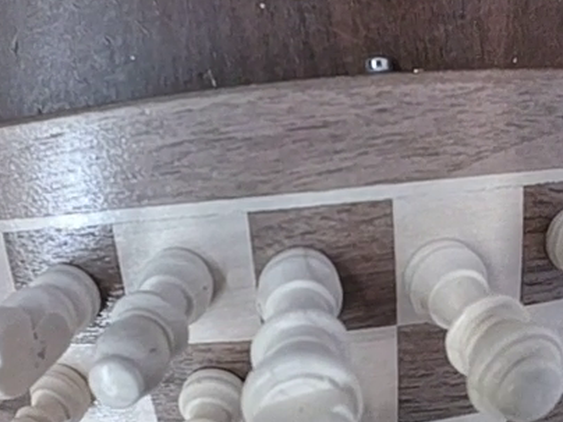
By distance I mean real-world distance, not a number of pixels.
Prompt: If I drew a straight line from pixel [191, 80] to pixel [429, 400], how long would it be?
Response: 10.1 centimetres

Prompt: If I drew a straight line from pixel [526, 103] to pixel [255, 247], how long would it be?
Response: 6.7 centimetres

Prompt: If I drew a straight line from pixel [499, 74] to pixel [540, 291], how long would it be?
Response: 5.2 centimetres

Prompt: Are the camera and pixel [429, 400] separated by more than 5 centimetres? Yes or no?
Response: yes

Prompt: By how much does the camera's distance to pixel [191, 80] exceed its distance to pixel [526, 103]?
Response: 2.5 centimetres

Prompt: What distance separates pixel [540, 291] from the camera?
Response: 10.1 centimetres

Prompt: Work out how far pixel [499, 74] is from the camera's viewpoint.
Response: 9.1 centimetres

